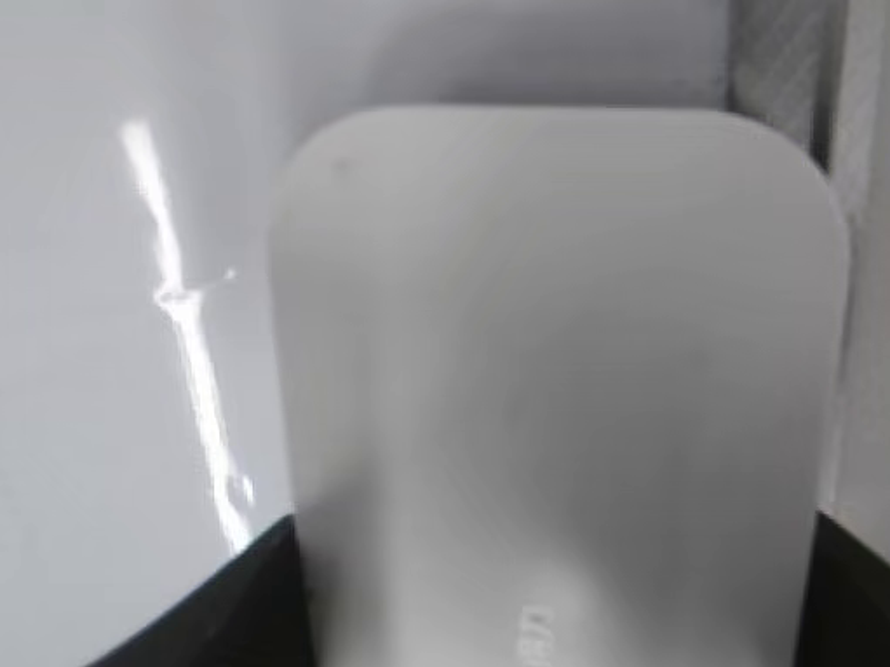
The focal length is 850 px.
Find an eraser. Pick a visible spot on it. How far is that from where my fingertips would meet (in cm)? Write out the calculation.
Where the fingertips would meet: pixel (546, 565), depth ≈ 12.1 cm
Eraser: pixel (559, 453), depth ≈ 10.1 cm
Ahead = object depth - fingertip depth = 10.1 - 12.1 = -2.0 cm
Right of the fingertips ≈ 0.2 cm
Down from the fingertips ≈ -1.7 cm
Total distance = √(ahead² + right² + down²) = √((-2.0)² + 0.2² + (-1.7)²) = 2.6 cm
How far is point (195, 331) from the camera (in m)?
0.146
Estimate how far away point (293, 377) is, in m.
0.097
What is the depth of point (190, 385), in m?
0.150
